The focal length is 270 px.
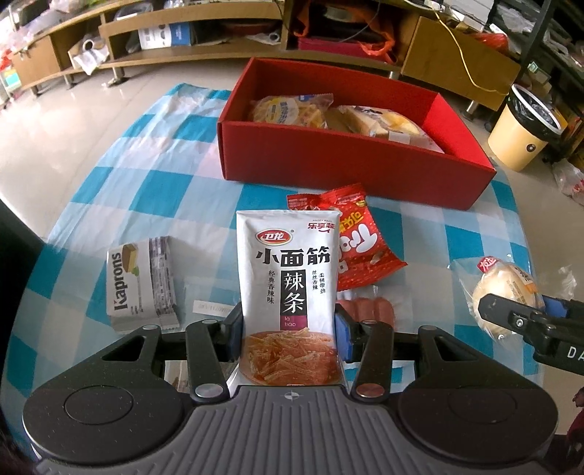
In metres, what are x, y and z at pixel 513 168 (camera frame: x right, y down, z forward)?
(0.857, -0.303, 0.762)

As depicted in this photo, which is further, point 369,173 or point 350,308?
point 369,173

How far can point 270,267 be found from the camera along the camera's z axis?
0.136 metres

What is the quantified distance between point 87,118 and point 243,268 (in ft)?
3.483

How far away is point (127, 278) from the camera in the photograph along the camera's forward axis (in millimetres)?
187

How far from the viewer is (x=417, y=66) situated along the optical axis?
682 millimetres

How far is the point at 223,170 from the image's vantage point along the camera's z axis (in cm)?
24.9

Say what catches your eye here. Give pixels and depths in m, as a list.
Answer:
- red box [350,164]: 0.237 m

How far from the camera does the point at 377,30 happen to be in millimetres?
661

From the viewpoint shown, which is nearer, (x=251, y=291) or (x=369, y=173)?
(x=251, y=291)

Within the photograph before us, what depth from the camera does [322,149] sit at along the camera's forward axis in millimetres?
224

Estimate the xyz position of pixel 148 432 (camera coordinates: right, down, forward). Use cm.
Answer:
(-3.0, 3.9, 4.2)

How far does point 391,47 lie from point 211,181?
2.717 feet

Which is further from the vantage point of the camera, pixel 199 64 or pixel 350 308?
pixel 199 64

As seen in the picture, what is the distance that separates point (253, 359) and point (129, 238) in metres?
0.178

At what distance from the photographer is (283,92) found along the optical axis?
0.338 meters

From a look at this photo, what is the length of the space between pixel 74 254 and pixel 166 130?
188 millimetres

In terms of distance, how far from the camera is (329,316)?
0.130 m
